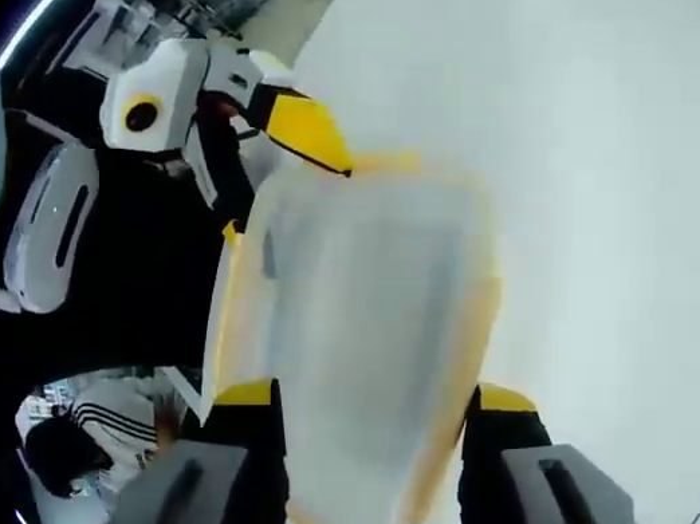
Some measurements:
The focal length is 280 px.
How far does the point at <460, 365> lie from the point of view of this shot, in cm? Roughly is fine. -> 16
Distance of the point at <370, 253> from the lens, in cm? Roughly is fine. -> 20
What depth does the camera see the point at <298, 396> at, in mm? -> 213
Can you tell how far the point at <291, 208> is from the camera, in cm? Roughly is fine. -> 25
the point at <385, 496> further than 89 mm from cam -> yes
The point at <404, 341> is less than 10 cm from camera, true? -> no
